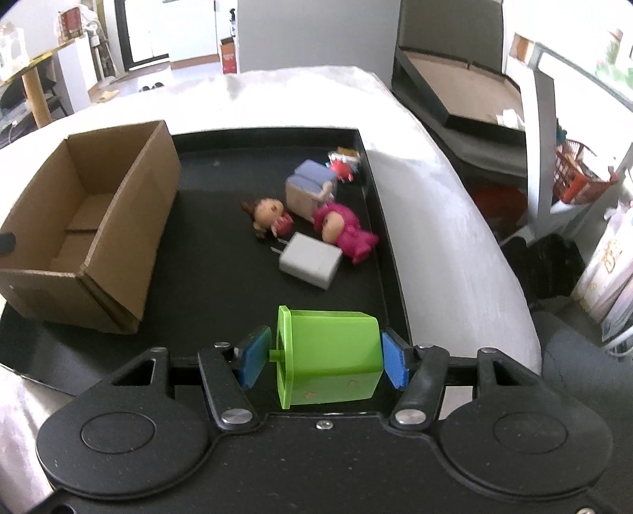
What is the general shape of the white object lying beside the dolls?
It is a rectangular block with rounded edges.

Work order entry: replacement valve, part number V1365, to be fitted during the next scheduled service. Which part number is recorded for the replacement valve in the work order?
The recorded part number is V1365.

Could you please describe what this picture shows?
A black gripper holds a green plastic object above a black tray containing an open cardboard box, small dolls and other small items on a table with a pale covering.

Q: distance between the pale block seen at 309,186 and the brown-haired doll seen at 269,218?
4.5 centimeters

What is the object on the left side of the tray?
It is an open cardboard box.

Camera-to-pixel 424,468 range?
4.1 centimeters

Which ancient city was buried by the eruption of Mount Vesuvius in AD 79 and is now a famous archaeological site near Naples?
Pompeii

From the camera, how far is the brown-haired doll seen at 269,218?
25.7 centimeters

